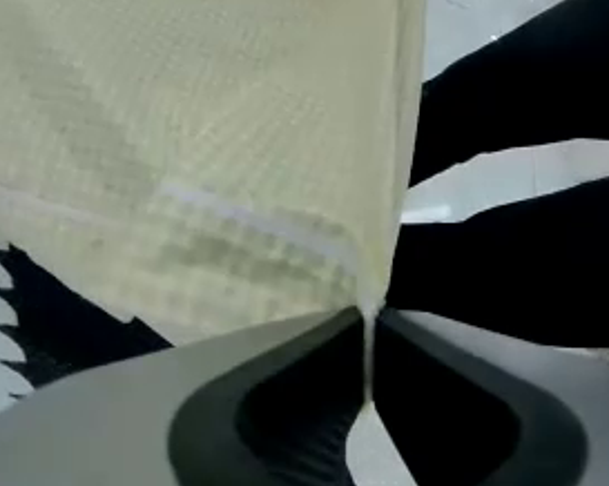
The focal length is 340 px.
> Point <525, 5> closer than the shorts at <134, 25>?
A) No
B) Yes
A
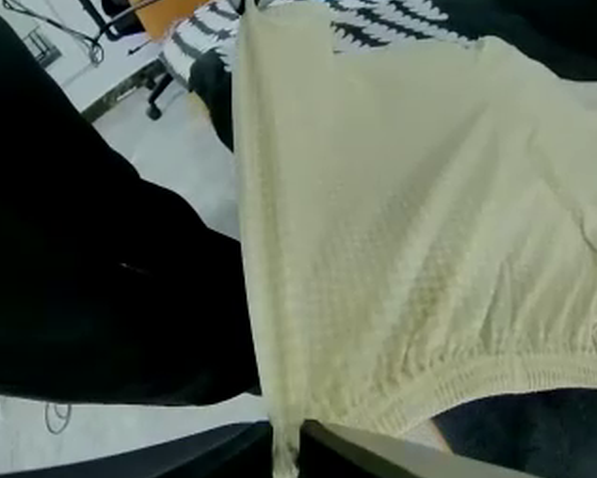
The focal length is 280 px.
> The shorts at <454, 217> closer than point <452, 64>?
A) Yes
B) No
A
